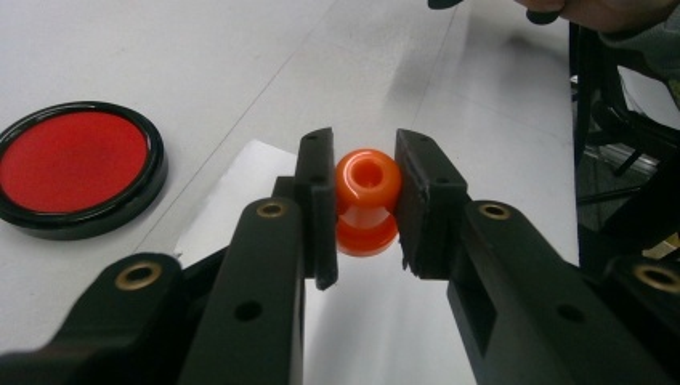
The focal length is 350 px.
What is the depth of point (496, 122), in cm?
23.5
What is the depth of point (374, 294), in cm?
15.6
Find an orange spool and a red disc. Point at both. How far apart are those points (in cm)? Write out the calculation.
Orange spool: pixel (366, 172), depth ≈ 9.8 cm
Red disc: pixel (71, 164), depth ≈ 15.0 cm
Difference in the image plane ≈ 12.4 cm
Depth difference = 15.0 - 9.8 = 5.2 cm
Straight-line distance = sqrt(difference in the image plane^2 + depth difference^2) = sqrt(12.4^2 + 5.2^2) = 13.4 cm
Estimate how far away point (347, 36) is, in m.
0.257
